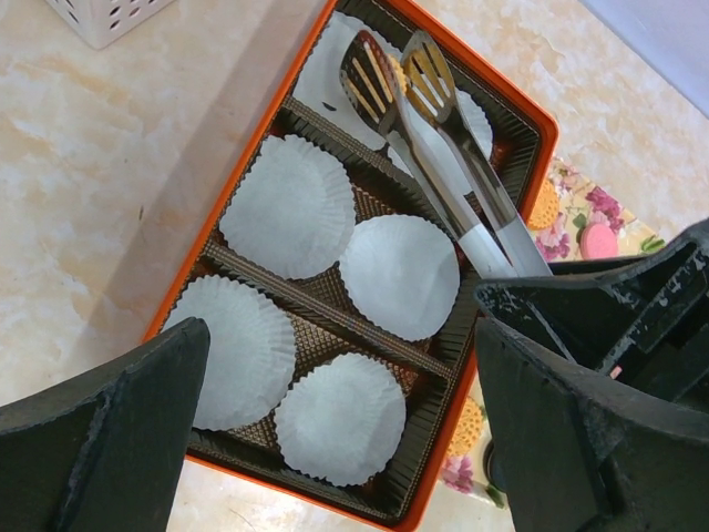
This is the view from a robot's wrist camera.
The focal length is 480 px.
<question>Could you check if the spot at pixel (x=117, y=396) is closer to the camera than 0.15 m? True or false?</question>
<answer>true</answer>
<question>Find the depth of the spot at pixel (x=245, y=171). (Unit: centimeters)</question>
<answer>Around 28.0 cm.</answer>
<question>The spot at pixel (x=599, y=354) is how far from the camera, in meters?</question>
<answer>Somewhere near 0.210 m.</answer>
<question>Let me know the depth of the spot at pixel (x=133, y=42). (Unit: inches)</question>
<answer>Depth: 11.9 in.</answer>
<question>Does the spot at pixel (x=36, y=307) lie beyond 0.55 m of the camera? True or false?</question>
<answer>false</answer>
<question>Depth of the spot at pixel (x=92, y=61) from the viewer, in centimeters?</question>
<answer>I'd say 29.2 cm.</answer>
